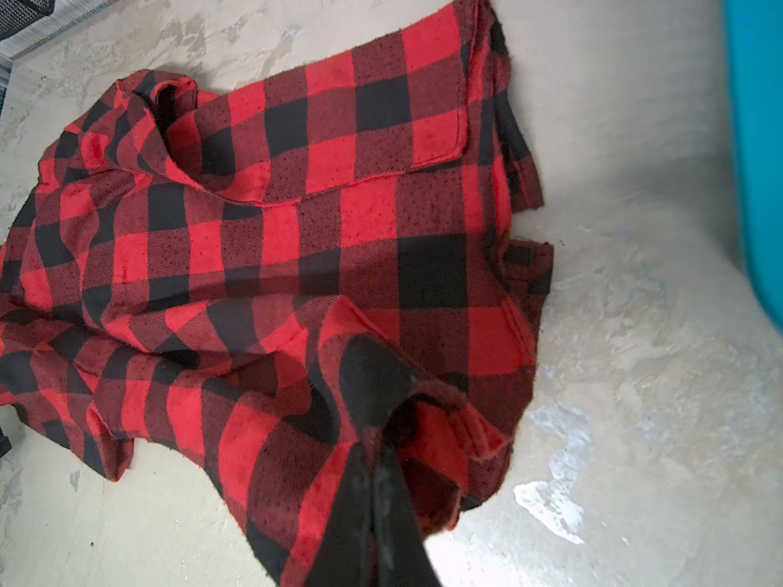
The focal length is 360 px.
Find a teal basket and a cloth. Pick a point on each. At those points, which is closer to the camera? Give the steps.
Teal basket: at (781, 33), depth ≈ 9.0 cm
Cloth: at (130, 315), depth ≈ 29.5 cm
Compare the depths: 9.0 < 29.5
Closer: teal basket
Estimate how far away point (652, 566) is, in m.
0.162
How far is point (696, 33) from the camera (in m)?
0.187
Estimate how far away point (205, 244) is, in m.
0.284
